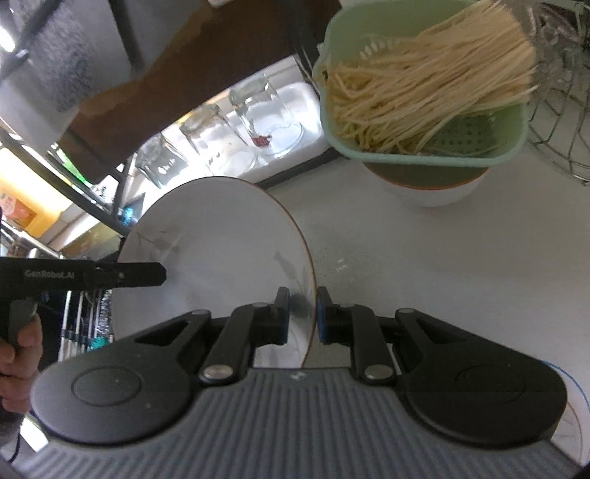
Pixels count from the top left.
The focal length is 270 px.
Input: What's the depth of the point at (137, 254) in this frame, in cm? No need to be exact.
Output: 19 cm, roughly.
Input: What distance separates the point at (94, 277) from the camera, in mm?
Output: Close to 139 mm.
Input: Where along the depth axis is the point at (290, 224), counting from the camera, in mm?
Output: I'd estimate 154 mm.
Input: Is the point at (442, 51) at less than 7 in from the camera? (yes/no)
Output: Yes.
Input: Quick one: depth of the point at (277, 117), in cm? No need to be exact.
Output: 30 cm from the camera.
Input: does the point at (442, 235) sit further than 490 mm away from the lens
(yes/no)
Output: No.
